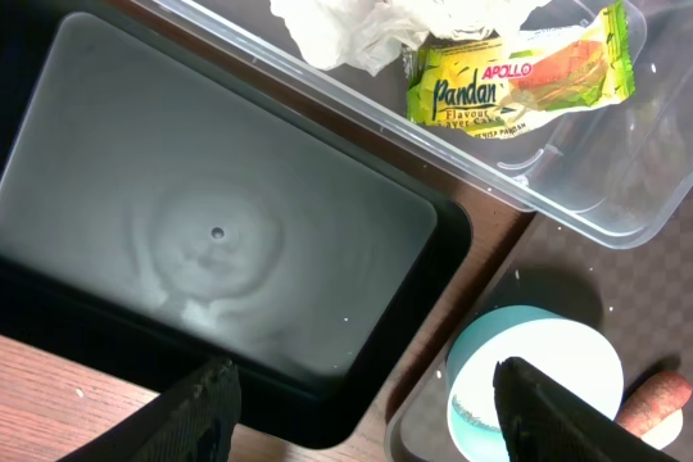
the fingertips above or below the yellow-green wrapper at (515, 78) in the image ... Below
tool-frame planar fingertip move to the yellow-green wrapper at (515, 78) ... Right by 0.091m, up by 0.045m
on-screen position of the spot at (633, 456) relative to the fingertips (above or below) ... Below
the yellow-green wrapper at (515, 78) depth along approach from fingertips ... 0.195m
